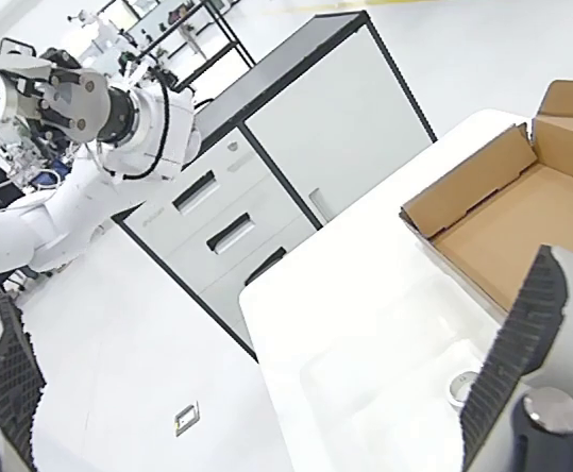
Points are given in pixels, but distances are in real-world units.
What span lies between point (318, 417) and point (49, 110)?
1.498 ft

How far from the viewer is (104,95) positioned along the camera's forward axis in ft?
1.745

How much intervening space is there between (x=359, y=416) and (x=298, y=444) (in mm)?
87

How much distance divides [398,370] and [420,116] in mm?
760

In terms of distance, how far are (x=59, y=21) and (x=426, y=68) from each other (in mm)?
4406

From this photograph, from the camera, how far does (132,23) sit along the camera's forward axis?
5785mm

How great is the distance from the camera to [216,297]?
49.35 inches

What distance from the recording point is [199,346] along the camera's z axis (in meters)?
2.397

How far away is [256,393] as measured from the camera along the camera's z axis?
1846 mm

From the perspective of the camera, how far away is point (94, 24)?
581.2cm

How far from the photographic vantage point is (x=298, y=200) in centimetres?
119.1

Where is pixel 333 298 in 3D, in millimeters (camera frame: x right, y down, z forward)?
(63, 100, 806)

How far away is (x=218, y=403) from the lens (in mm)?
1970

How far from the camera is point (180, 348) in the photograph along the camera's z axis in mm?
2496

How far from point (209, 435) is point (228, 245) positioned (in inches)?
38.05

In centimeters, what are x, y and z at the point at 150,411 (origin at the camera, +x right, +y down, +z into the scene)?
(-62.5, 78.1, 221.7)

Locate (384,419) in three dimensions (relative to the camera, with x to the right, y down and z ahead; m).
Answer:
(0.105, 0.210, 0.572)

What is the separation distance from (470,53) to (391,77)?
2167 mm
